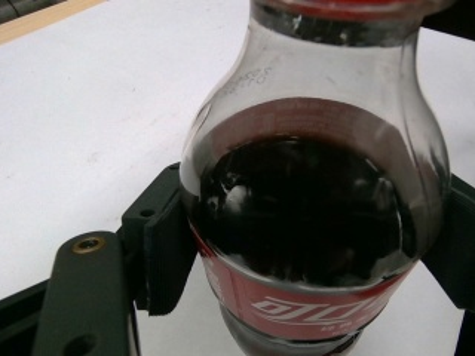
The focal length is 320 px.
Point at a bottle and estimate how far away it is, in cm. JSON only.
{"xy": [315, 168], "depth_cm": 6.7}
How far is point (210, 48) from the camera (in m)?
0.36
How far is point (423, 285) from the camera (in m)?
0.20
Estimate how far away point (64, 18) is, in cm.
39.1
